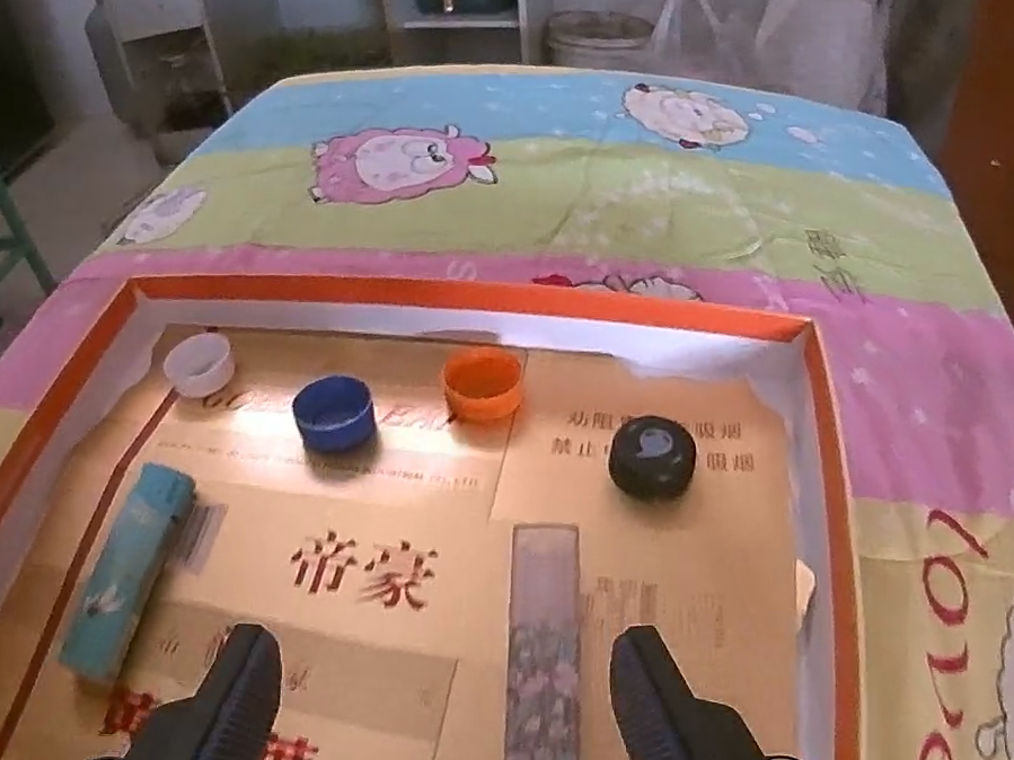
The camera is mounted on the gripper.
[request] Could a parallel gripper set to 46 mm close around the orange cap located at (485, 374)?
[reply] yes
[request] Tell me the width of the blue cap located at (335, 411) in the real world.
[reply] To fit around the blue cap located at (335, 411), the fingers should spread 30 mm.
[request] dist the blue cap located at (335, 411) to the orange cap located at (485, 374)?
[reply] Taking depth into account, the blue cap located at (335, 411) and the orange cap located at (485, 374) are 60 mm apart.
